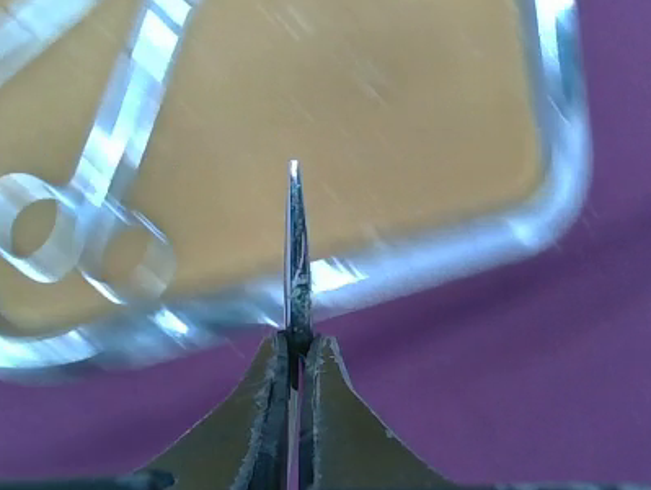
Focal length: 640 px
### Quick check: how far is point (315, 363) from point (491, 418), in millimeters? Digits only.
197

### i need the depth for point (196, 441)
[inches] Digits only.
3.4

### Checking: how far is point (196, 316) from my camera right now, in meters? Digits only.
0.246

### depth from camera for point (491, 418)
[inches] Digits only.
11.5

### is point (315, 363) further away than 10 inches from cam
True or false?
false

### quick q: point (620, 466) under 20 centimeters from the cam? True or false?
false

